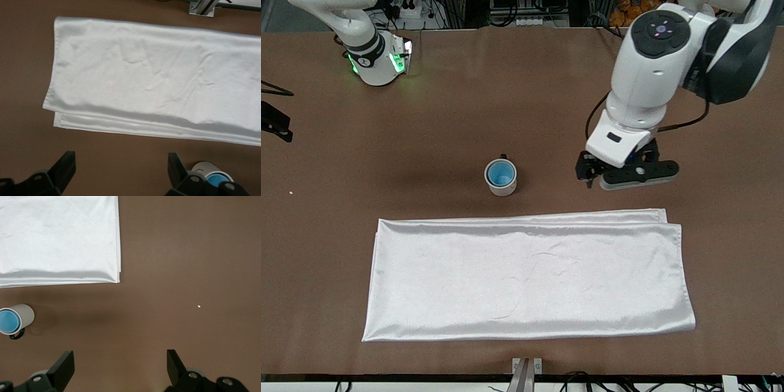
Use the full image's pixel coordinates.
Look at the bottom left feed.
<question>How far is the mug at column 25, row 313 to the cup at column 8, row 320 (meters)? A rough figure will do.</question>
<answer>0.05</answer>
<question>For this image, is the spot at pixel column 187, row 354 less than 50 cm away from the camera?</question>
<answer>No</answer>
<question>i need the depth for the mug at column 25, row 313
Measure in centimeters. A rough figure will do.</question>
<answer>55</answer>
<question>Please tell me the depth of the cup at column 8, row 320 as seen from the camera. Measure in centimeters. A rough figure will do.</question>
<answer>50</answer>
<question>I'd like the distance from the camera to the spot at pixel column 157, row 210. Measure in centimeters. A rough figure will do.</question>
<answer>56</answer>
